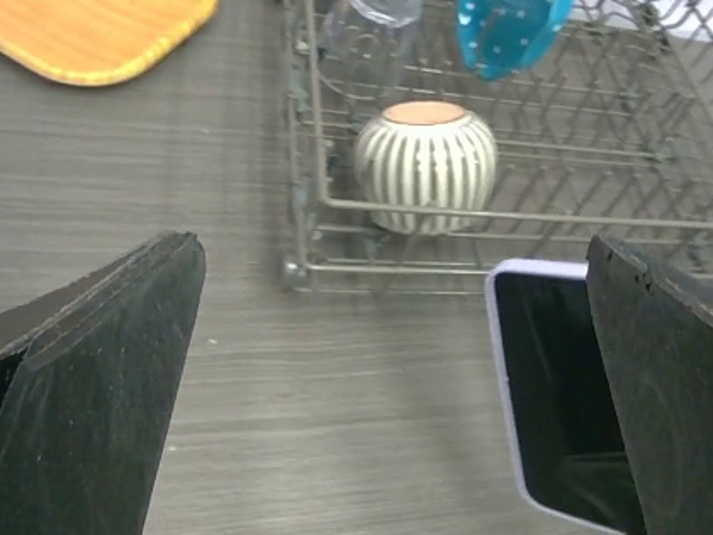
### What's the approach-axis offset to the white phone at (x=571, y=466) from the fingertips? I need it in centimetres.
About 2.0 centimetres.

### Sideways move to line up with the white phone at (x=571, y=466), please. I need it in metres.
0.089 metres right or so.

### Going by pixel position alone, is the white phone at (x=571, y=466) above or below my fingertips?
The white phone at (x=571, y=466) appears below the fingertips in the photo.

